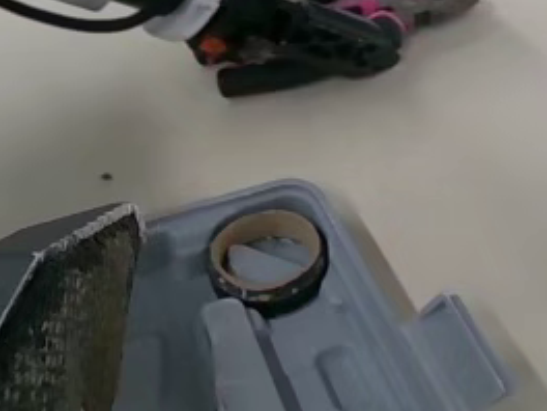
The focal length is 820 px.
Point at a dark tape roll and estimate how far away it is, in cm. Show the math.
Pixel: (270, 299)
Endpoints: (208, 263), (326, 263)
Apparent span = 326 - 208 = 118 px
Physical span ≈ 4.2 cm
Distance = focal length · physical span / apparent span = 820 · 4.2 / 118 = 29.2 cm
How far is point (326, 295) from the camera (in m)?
0.287
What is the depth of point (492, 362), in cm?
25.5
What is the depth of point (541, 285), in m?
0.304
